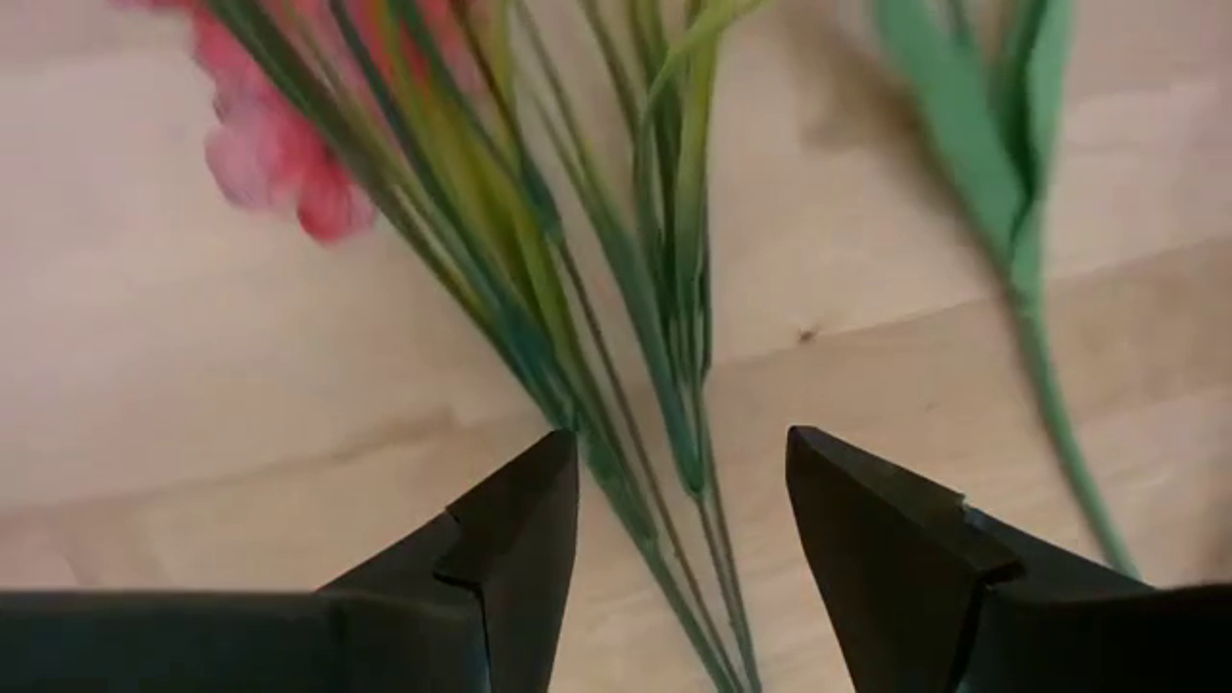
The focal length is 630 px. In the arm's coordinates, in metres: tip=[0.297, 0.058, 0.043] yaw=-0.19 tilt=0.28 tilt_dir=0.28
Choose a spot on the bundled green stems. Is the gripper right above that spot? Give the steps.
Bundled green stems: at (678, 418)
Going straight down, the gripper lands at: (614, 387)
Offset right in the image ≈ 0.017 m
Offset up in the image ≈ -0.009 m
Image right, in the arm's axes = (cos(yaw), sin(yaw)) = (cos(-0.19), sin(-0.19)) = (0.982, -0.189)
Image up, in the arm's axes = (-sin(yaw), cos(yaw)) = (0.189, 0.982)
Move = offset right × image right + offset up × image up = 0.017 × (0.982, -0.189) + (-0.009) × (0.189, 0.982) = (0.015, -0.012) m
Target = tip + move = (0.297, 0.058) + (0.015, -0.012) = (0.312, 0.046) m
Distance to move = √(0.015² + (-0.012)²) = 0.019 m
Lined up (within 0.02 m)? 0.019 < 0.02, so yes
